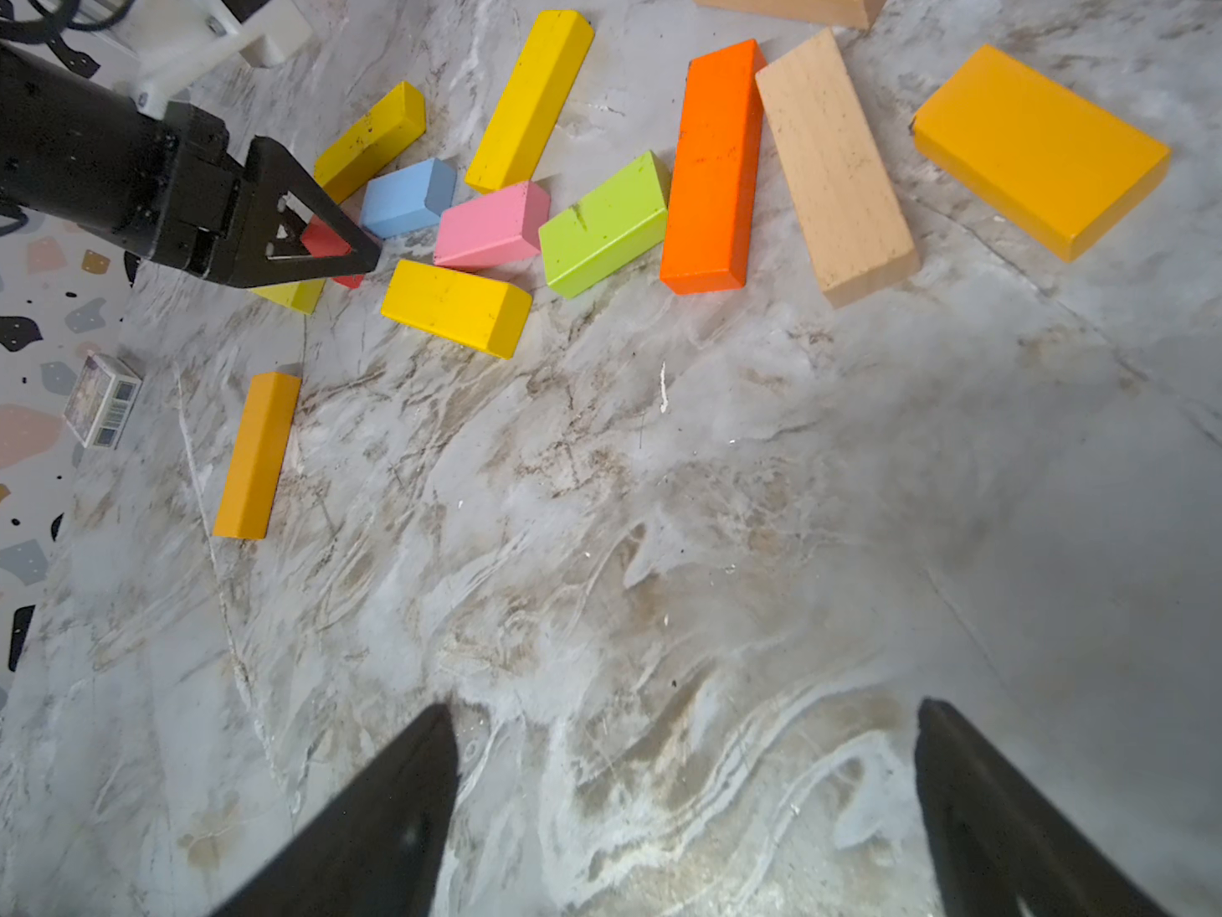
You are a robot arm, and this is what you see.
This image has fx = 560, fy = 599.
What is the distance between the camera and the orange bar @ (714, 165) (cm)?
Somewhere near 20.5 cm.
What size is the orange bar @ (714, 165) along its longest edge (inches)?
Approximately 3.6 in.
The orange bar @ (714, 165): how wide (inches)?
Approximately 1.2 in.
